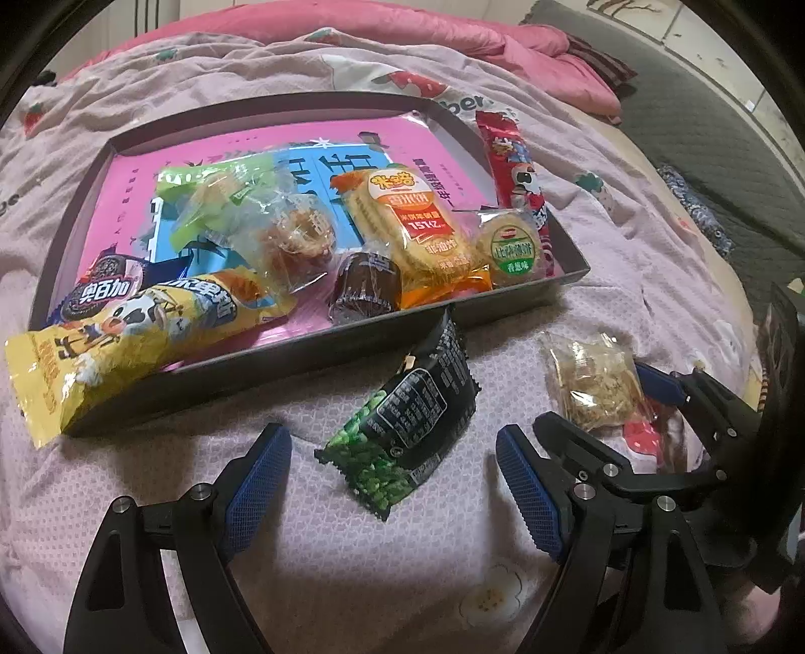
<question>Length of the dark green packet at (x=401, y=434) (longest side)? Answer in centimetres.</question>
<answer>6.2</answer>
<question>Tell me the distance from the viewpoint to the red packet at (x=518, y=189). Answer in centimetres.</question>
<answer>15.2</answer>
<question>Next, the distance between the red packet at (x=518, y=189) and the dark green packet at (x=401, y=434). Answer in centimetres.</question>
<answer>14.7</answer>
